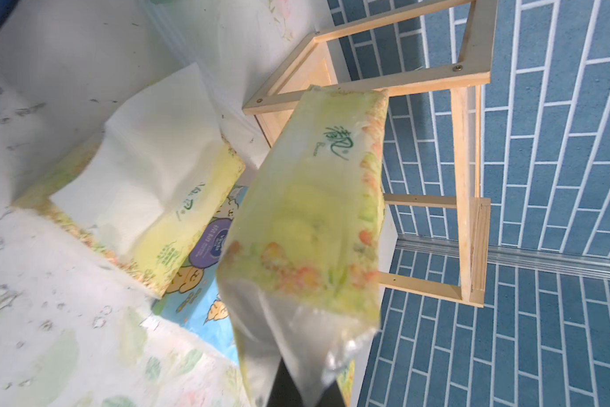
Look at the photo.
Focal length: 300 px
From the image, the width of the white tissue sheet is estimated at 6.9 centimetres.
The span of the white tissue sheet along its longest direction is 10.9 centimetres.
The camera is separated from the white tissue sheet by 20.2 centimetres.
